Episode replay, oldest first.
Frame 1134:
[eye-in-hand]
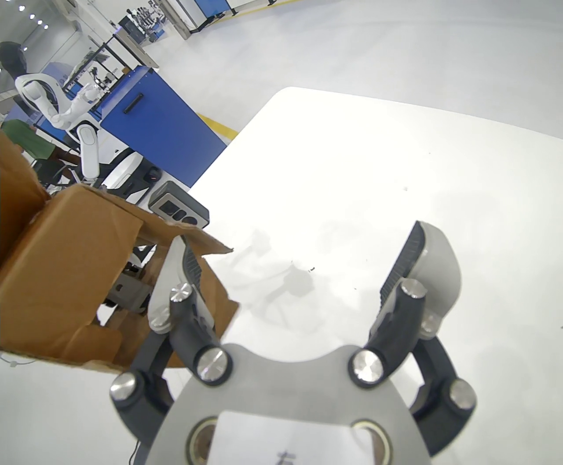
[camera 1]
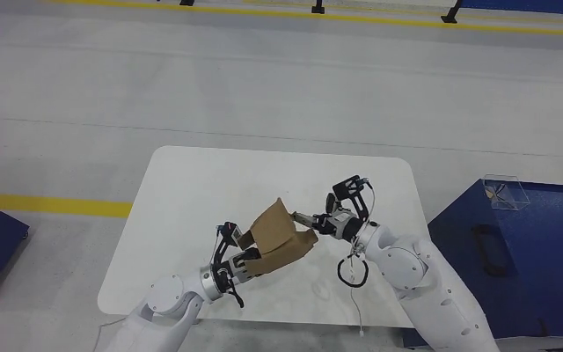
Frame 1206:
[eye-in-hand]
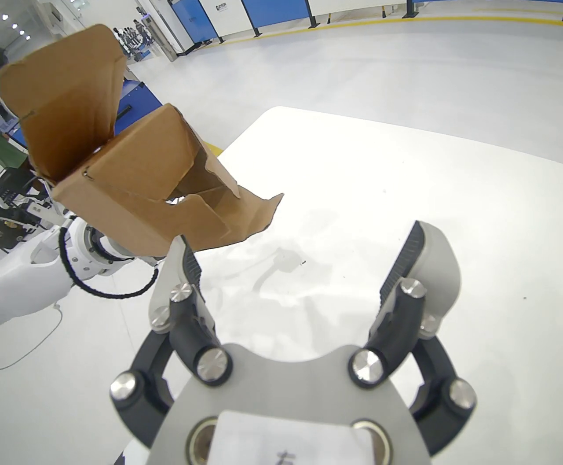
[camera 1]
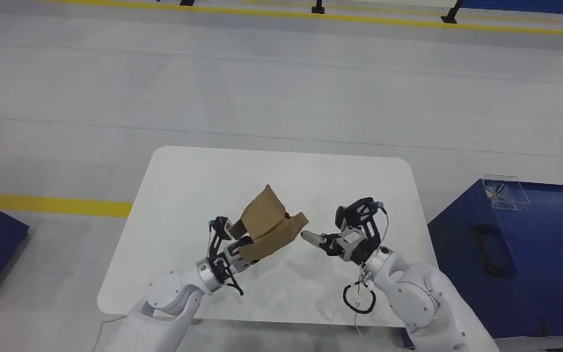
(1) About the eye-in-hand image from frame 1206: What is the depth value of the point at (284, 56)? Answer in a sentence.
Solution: The camera is 282.1 centimetres from the point at (284, 56).
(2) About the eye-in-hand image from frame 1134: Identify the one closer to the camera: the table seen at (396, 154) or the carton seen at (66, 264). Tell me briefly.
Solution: the carton
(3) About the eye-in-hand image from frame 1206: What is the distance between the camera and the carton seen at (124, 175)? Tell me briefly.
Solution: About 11.8 centimetres from the camera.
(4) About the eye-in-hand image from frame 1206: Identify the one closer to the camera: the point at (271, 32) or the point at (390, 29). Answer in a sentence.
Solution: I'd say the point at (390, 29).
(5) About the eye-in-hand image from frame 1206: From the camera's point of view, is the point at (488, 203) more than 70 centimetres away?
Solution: no
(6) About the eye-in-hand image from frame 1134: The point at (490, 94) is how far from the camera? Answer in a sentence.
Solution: It's roughly 109.8 centimetres from the lens.
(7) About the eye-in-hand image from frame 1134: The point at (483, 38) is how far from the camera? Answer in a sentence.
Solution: The point at (483, 38) sits about 127.6 centimetres away.
